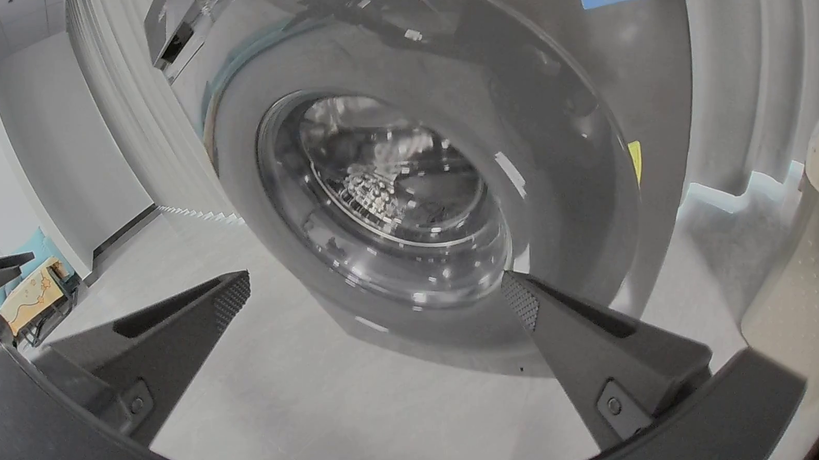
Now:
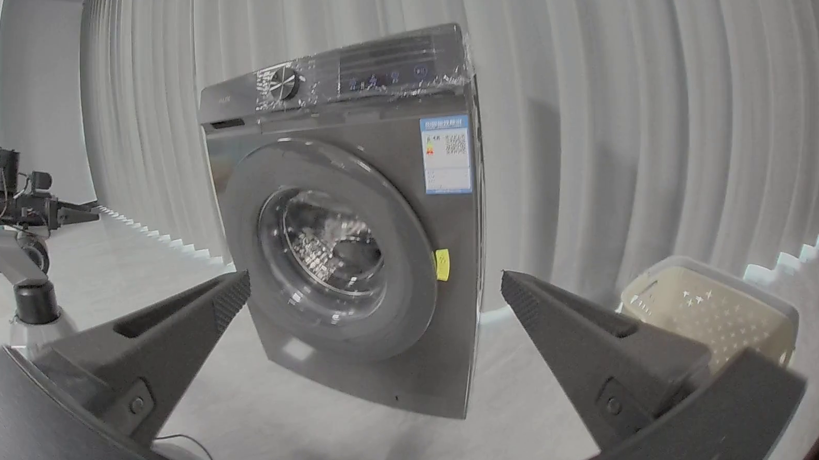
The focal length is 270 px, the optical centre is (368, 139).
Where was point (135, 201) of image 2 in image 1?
[182, 191]
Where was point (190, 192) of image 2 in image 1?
hidden
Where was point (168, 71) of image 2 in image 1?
hidden
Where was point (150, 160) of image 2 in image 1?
[176, 146]
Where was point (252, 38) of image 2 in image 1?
out of view
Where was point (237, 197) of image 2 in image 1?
[232, 149]
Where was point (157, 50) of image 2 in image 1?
[137, 31]
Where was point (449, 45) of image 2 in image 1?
out of view
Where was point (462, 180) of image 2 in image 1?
out of view
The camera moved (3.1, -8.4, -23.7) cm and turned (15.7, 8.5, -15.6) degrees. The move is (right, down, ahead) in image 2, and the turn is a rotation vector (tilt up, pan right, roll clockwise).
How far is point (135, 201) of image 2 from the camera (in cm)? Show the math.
In image 1: (182, 191)
Lens distortion: too large to triangulate
Depth: about 179.6 cm
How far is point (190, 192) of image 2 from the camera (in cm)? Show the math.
In image 1: hidden, so can't triangulate
Depth: about 137.9 cm
